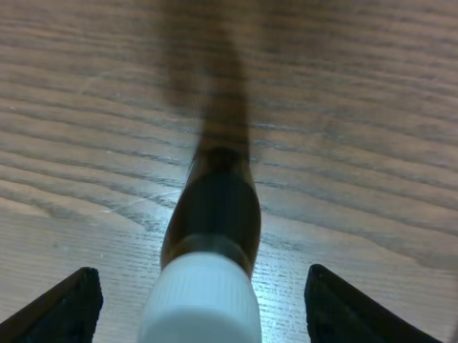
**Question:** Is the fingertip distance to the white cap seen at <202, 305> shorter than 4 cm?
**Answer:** Yep

